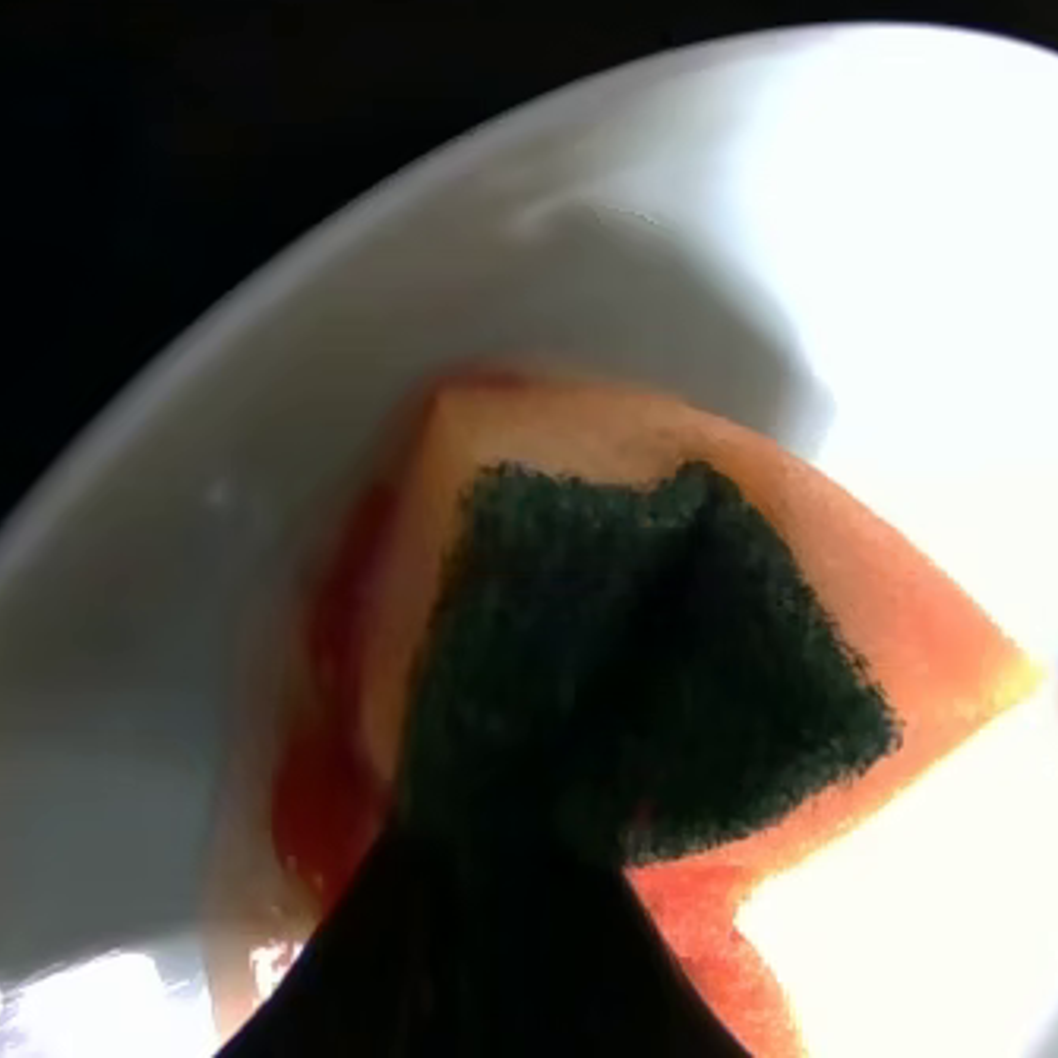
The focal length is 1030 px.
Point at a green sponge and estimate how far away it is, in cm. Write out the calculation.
Pixel: (645, 699)
Opposite edges: (649, 487), (649, 860)
Span in pixels = 860 - 487 = 373 px
Actual span ≈ 3.3 cm
Depth = focal length × actual span / span in pixels = 1030 × 3.3 / 373 = 9.1 cm
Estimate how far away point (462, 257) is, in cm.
9.7
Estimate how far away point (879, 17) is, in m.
0.10
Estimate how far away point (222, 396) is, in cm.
9.1
